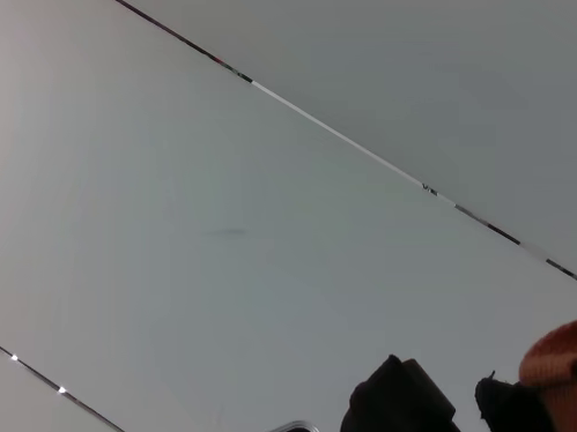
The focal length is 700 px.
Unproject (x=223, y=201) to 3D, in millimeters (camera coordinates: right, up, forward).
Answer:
(-75, 17, 813)

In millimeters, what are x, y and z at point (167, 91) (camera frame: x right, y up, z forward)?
(-146, 150, 849)

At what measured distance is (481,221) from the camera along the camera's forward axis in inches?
32.44

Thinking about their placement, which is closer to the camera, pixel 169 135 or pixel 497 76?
pixel 497 76

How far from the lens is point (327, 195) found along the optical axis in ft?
2.697

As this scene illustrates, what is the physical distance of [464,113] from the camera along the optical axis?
2.352 ft

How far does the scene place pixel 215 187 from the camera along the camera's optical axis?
817 mm

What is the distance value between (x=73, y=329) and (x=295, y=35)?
396 millimetres

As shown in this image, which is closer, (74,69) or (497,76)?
(497,76)

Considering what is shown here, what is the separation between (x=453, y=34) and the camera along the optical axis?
0.647 metres

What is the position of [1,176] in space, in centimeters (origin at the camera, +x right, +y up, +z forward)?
(-32.2, 4.5, 81.1)

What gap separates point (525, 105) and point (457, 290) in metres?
0.237

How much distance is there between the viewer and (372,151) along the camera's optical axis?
84.0 centimetres

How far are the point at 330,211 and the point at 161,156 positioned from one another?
208 mm

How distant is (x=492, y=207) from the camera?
2.636 ft

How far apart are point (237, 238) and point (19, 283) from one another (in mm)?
238

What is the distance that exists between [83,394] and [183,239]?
7.53 inches

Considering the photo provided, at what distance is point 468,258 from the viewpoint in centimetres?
81.1

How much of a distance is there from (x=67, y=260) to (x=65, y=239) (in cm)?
2.4

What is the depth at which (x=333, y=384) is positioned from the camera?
2.526ft
